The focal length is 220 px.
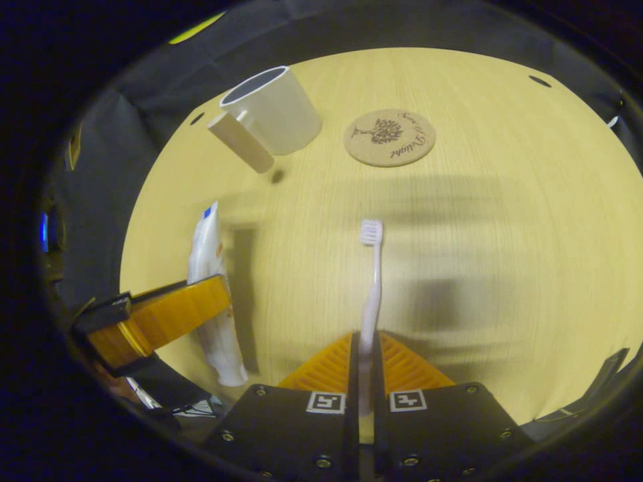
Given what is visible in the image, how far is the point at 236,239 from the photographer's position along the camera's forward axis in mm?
228

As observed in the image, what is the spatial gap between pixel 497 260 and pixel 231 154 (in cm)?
36.2

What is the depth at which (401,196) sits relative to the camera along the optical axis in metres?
0.167

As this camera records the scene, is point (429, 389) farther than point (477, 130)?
No

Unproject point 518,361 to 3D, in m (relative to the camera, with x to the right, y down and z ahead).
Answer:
(0.148, 0.110, 0.087)

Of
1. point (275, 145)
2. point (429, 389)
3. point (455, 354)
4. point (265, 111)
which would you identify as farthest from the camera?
point (275, 145)

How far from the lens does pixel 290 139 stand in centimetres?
21.3

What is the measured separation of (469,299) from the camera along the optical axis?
0.403 feet

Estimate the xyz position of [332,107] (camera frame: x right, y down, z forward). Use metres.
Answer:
(0.004, -0.206, 0.240)

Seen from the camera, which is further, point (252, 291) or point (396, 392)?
point (252, 291)

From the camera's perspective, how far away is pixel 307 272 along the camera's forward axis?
0.182m

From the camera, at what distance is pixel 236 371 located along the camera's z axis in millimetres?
144

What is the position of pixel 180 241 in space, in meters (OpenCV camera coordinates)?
(-0.222, -0.002, 0.281)

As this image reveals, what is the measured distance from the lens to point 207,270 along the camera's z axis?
14.9cm

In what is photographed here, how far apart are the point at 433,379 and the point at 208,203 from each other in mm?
322

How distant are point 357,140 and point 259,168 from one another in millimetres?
104

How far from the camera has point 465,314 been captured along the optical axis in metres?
0.121

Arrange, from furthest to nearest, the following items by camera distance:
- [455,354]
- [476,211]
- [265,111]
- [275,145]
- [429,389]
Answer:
[275,145], [265,111], [476,211], [455,354], [429,389]

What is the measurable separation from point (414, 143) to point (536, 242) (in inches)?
5.98

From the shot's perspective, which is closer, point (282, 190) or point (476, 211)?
point (476, 211)

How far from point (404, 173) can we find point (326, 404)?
193 millimetres

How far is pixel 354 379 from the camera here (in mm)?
84

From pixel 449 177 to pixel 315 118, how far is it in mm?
166
